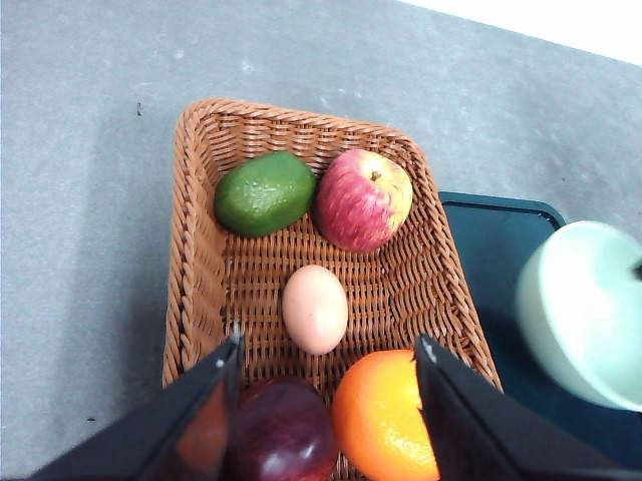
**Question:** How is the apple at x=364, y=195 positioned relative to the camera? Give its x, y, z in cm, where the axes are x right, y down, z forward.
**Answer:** 2.1, -3.1, 31.7

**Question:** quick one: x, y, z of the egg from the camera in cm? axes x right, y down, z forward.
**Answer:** -1.3, 4.1, 29.3

